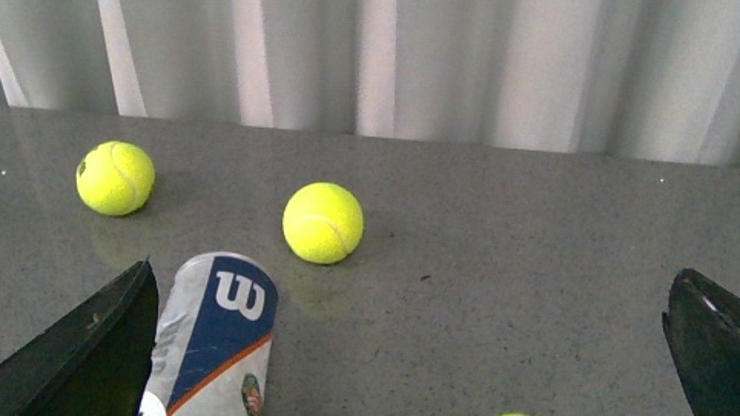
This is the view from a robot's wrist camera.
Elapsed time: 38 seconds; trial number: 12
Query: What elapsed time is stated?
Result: 38 seconds
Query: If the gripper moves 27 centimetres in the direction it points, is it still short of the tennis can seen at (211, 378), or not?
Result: nope
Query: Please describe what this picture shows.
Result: The picture shows yellow-green tennis balls and a cylindrical container bearing a white "W" on a dark grey surface, with a pale curtain behind and dark gripper fingers at the sides.
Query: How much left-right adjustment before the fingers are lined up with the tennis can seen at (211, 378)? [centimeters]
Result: 8.7 centimetres left
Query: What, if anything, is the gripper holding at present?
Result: Nothing; it is open.
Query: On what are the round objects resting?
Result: A dark grey surface.
